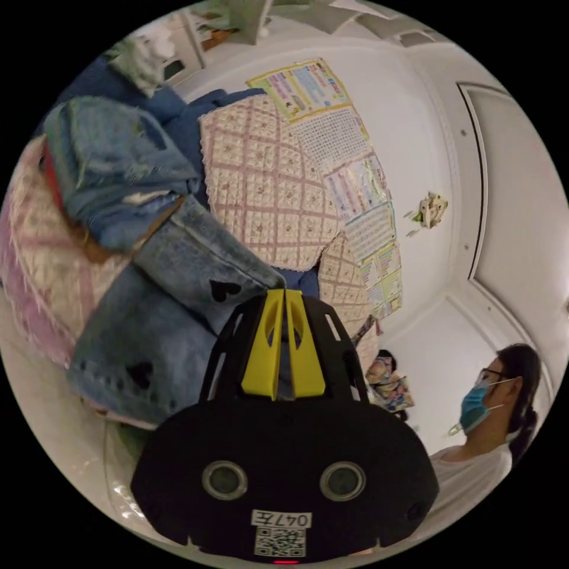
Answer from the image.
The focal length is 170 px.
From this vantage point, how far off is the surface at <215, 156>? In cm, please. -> approx. 64.8 cm
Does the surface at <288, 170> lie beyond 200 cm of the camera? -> nope
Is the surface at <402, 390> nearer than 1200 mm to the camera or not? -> nope
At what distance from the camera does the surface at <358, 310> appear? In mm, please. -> approx. 1903 mm
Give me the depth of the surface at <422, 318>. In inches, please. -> approx. 132.3 in
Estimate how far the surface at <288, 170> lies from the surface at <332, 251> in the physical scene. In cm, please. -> approx. 76.8 cm
